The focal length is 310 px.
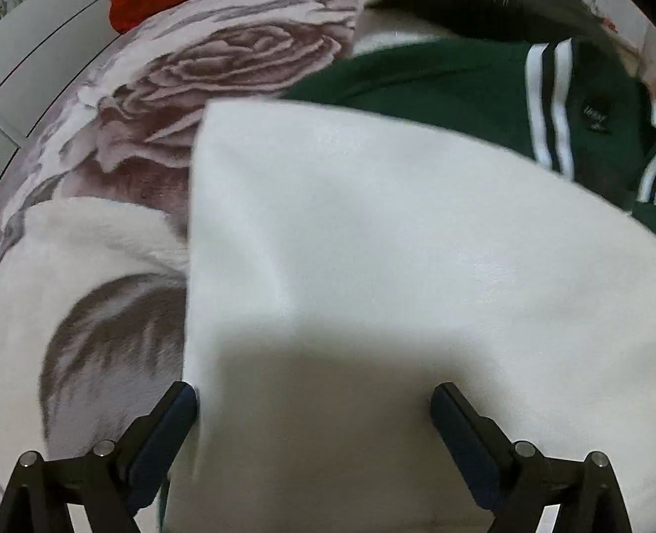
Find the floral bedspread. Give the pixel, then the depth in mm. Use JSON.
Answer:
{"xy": [228, 60], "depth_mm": 321}

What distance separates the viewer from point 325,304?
0.429ft

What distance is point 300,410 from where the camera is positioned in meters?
0.12

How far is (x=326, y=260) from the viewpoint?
0.449ft

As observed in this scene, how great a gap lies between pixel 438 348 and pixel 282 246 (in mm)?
82

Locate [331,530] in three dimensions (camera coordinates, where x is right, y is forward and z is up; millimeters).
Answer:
(4, 93, -109)

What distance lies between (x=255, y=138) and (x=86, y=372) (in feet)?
0.64

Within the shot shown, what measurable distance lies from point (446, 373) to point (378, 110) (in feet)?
0.53

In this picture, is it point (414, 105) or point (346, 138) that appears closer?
point (346, 138)

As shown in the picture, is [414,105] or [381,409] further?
[414,105]

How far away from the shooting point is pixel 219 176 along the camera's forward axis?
5.88 inches

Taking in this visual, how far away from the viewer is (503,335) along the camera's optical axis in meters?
0.12

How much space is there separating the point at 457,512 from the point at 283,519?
0.248 ft

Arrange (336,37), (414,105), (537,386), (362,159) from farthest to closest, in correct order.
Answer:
1. (336,37)
2. (414,105)
3. (362,159)
4. (537,386)

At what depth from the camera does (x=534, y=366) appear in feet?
0.37

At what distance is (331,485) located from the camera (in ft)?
0.34

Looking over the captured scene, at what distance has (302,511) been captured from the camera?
0.10m

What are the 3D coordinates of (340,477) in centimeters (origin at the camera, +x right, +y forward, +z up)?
(0.6, 10.3, -8.6)
